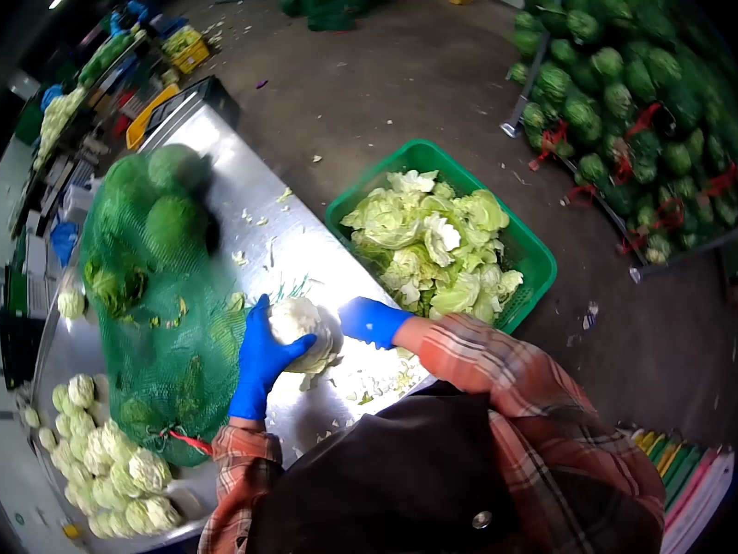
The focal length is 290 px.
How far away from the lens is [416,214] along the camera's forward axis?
29.59 inches

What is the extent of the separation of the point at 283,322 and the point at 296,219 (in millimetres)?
242

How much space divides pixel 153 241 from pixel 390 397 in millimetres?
526

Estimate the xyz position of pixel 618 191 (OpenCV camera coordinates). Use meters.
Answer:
(1.187, -0.403, 0.902)

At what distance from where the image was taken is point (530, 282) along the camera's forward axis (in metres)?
0.821

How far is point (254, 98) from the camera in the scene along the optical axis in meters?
1.579

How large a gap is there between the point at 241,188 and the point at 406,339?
1.679ft

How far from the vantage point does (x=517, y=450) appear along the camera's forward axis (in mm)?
163

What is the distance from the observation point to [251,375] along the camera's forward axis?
0.345 metres

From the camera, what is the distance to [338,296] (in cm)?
52.6

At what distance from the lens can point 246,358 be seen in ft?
1.202

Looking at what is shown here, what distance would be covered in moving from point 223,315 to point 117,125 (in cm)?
309.0

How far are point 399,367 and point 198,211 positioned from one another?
0.532m

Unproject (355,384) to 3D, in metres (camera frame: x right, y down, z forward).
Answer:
(-0.023, 0.192, 0.483)

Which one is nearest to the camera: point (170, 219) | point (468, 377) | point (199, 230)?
point (468, 377)

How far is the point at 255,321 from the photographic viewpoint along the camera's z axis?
0.399m

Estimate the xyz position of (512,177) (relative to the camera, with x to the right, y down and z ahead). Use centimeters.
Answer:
(76.5, -52.7, 131.1)

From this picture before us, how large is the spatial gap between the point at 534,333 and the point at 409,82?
1.557 meters

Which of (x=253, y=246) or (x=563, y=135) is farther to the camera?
(x=563, y=135)

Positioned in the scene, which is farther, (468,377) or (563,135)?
(563,135)

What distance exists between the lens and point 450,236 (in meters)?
0.730

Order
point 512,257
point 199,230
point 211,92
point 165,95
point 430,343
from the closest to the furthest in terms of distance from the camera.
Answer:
point 430,343 → point 199,230 → point 512,257 → point 211,92 → point 165,95
